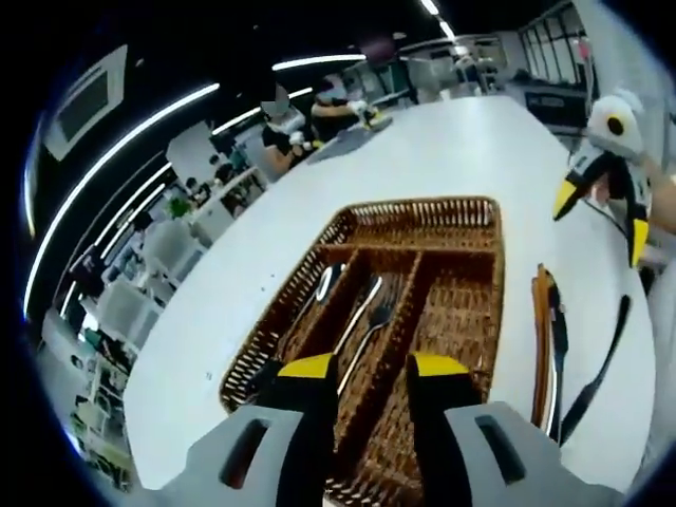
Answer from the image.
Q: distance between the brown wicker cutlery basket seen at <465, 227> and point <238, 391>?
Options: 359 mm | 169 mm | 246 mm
359 mm
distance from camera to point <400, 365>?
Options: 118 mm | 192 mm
192 mm
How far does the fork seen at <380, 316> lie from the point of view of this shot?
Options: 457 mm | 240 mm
240 mm
